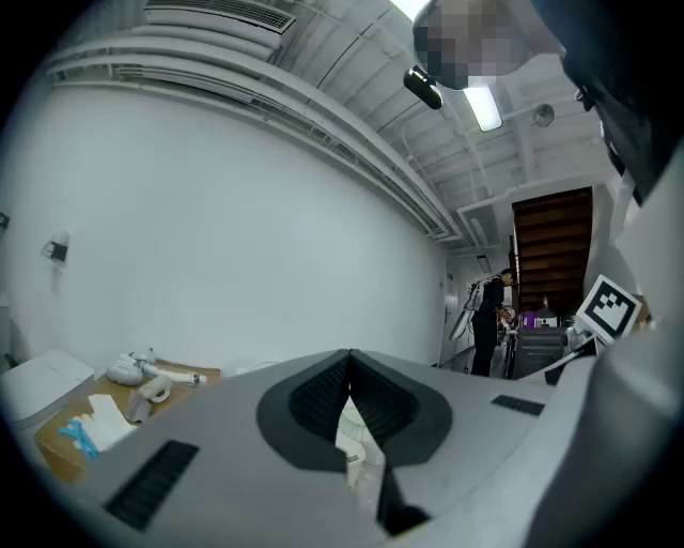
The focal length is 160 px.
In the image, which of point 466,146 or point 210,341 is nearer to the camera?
point 210,341

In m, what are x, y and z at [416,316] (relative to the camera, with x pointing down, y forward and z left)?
(0.600, 2.000, -0.959)

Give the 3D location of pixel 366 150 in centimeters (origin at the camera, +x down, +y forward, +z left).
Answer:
(-107.1, 122.6, -19.3)

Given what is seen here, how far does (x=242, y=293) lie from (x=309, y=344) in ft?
1.943

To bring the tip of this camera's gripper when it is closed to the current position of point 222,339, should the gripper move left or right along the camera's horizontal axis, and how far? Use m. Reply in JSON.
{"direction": "left", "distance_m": 0.741}

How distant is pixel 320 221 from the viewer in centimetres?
130.9

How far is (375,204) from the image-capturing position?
177.9 cm

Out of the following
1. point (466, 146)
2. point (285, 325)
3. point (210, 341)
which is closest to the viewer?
point (210, 341)

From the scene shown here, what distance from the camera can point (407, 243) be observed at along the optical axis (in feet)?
6.806

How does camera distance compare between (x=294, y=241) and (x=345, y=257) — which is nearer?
(x=294, y=241)

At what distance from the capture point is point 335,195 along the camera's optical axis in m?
1.437

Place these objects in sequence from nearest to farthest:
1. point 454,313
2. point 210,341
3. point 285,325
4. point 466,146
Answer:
1. point 210,341
2. point 285,325
3. point 466,146
4. point 454,313

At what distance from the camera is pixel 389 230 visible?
6.118 ft

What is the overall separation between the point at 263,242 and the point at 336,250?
1.949 feet

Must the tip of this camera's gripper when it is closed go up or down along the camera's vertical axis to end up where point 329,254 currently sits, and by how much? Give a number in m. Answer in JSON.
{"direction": "up", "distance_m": 0.196}

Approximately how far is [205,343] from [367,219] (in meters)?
1.707

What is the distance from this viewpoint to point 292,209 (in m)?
1.173

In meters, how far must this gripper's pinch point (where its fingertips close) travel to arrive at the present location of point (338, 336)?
1.260

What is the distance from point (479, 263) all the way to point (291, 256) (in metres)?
4.110

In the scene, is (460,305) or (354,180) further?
(460,305)

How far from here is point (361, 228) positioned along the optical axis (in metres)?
1.589

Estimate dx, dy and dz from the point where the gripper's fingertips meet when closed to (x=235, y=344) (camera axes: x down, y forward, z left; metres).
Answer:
(0.397, 0.726, 0.679)

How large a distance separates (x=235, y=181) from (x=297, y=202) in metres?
0.492

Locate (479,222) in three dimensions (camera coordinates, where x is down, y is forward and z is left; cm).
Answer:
(-79.7, 210.0, -218.4)

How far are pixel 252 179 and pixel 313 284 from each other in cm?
91.9

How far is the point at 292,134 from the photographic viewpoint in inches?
43.92

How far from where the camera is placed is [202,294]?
0.765 metres
